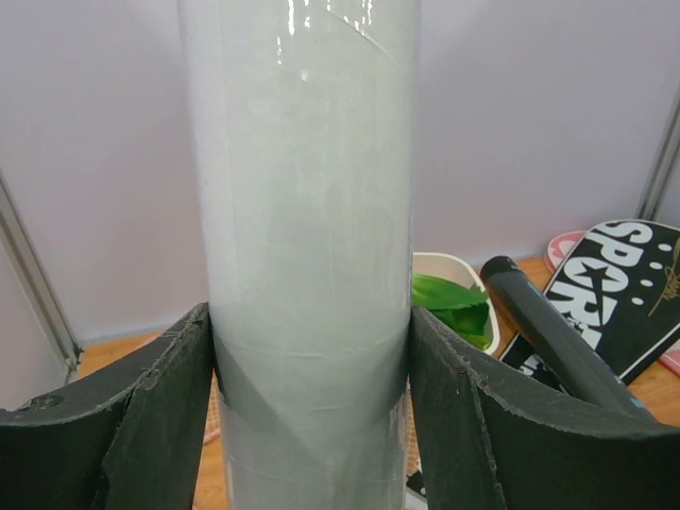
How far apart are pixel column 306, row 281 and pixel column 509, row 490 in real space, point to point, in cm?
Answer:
5.8
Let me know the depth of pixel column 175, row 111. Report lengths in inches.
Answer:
26.1
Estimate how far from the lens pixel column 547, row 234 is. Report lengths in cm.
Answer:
98.6
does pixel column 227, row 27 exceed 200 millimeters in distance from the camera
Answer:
No
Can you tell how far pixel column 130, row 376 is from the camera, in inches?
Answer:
3.3
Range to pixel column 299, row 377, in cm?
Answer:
11.5
